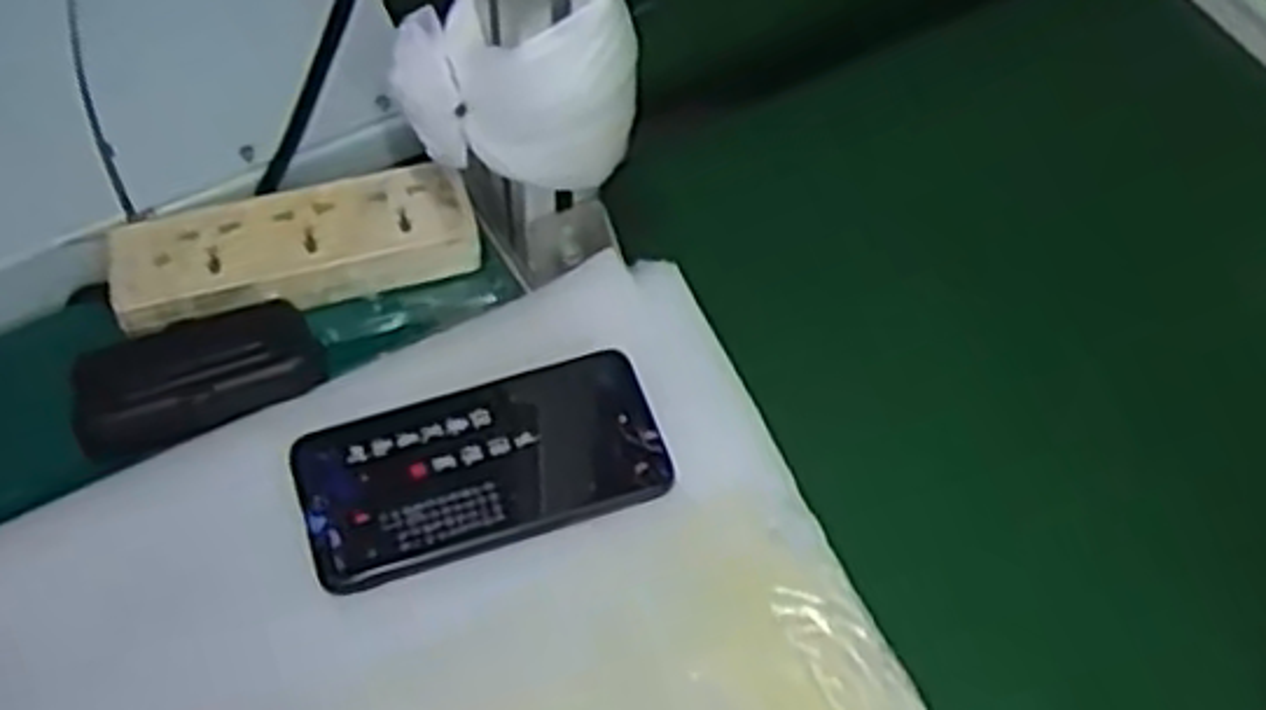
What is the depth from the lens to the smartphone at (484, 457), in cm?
57.6
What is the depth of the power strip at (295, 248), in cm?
63.3
